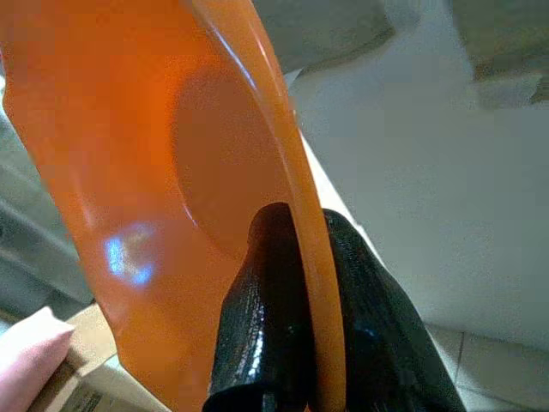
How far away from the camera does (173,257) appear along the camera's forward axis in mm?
180

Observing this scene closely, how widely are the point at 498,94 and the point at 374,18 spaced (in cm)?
13.9

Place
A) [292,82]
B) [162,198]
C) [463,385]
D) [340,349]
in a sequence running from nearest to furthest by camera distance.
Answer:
[340,349] → [162,198] → [292,82] → [463,385]

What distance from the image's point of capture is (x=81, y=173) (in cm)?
18.4

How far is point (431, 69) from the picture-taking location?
336 mm

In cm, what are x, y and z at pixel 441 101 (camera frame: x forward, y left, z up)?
(35.8, -17.5, 10.3)

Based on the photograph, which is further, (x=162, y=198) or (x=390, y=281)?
(x=162, y=198)

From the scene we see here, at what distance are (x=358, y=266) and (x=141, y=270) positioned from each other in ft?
0.498

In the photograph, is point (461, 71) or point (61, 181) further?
point (461, 71)

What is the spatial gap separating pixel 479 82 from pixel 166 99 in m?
0.305

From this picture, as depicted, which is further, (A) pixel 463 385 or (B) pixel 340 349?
(A) pixel 463 385

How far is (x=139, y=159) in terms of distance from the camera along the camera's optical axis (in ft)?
0.564

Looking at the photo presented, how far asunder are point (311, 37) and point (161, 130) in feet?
0.827

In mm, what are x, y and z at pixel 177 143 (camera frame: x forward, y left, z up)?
(159, 44, 26)

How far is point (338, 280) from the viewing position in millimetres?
62

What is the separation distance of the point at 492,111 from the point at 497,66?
0.051 m

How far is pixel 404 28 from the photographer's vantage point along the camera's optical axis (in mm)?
313

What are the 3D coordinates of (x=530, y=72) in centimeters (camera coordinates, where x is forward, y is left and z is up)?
(29.7, -22.2, 11.0)

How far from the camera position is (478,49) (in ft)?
0.983

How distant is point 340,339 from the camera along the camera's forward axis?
0.185 feet

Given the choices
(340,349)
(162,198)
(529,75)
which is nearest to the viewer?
(340,349)

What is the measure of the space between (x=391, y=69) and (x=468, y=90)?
0.251ft

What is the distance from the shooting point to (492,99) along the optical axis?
33.2 centimetres
